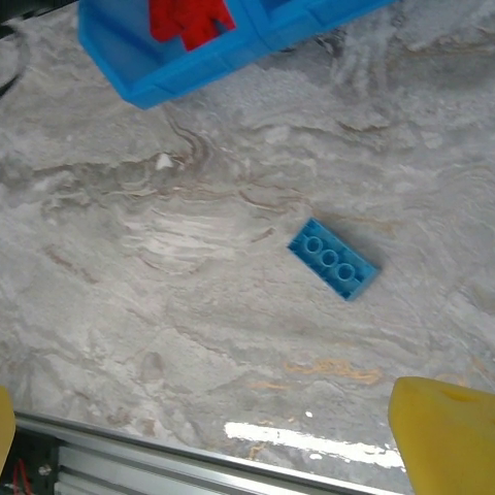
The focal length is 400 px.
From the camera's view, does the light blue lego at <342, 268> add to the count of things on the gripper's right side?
yes
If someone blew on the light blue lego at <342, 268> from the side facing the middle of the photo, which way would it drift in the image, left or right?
right
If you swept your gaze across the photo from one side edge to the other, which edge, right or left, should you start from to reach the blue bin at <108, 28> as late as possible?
right
